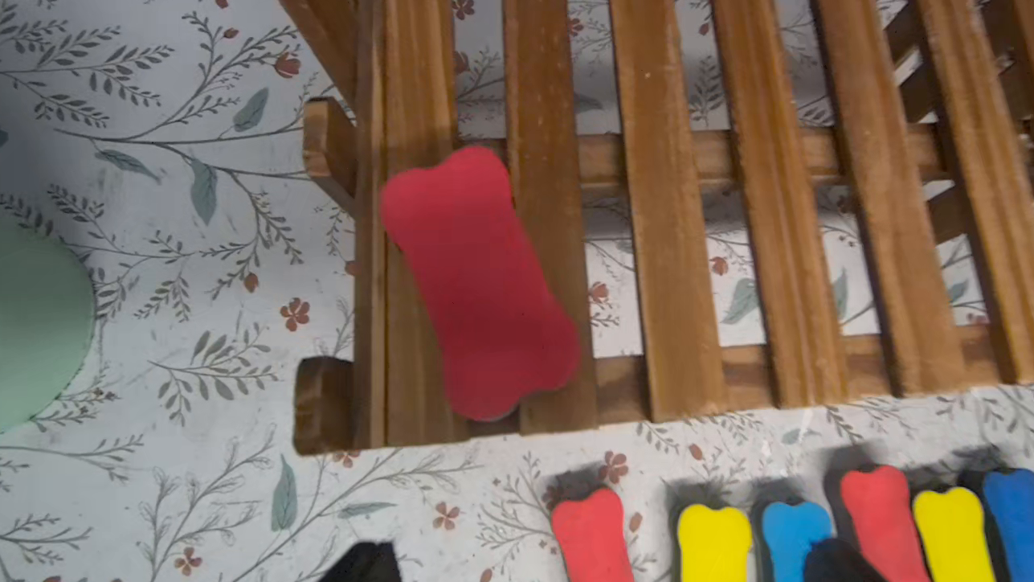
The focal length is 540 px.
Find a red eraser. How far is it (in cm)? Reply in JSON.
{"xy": [504, 330], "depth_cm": 14.7}
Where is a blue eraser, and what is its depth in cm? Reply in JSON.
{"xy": [799, 525], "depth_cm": 28.5}
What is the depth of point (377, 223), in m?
0.172
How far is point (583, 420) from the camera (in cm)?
16.2
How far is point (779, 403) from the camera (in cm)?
17.0
